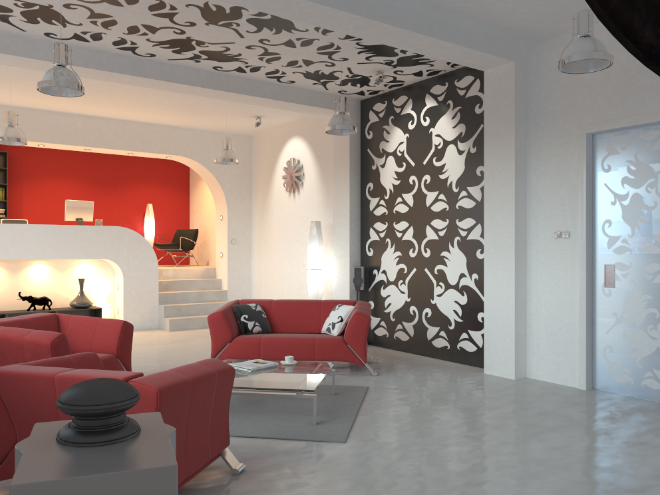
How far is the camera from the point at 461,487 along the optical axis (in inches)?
132

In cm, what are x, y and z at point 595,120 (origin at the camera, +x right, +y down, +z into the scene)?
(253, -121, 563)

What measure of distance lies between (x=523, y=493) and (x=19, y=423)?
8.90 feet

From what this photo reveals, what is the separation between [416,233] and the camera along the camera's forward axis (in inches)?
299

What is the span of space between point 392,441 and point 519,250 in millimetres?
2868

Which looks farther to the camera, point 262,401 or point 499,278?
point 499,278

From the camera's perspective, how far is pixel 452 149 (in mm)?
7099

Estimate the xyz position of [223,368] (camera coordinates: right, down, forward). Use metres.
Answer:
(-0.63, 0.72, 3.51)

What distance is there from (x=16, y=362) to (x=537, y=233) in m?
5.00

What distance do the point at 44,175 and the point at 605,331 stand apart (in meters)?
10.7

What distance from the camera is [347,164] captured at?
8.44 metres

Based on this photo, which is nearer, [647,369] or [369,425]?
[369,425]

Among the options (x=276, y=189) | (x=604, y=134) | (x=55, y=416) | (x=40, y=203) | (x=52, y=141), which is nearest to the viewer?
(x=55, y=416)

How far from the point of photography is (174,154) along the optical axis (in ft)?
33.8

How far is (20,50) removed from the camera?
595cm

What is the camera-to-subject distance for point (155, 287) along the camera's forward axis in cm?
1011

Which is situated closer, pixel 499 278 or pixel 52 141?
pixel 499 278

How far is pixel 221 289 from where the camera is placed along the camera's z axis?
11097 millimetres

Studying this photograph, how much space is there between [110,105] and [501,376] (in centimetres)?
667

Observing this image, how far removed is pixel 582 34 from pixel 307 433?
3.55 meters

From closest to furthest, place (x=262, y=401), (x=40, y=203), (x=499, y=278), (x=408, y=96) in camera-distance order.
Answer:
(x=262, y=401) → (x=499, y=278) → (x=408, y=96) → (x=40, y=203)

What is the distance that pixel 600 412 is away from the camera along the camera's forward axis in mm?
4895

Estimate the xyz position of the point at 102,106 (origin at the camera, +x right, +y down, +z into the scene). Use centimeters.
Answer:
(-341, -212, 882)
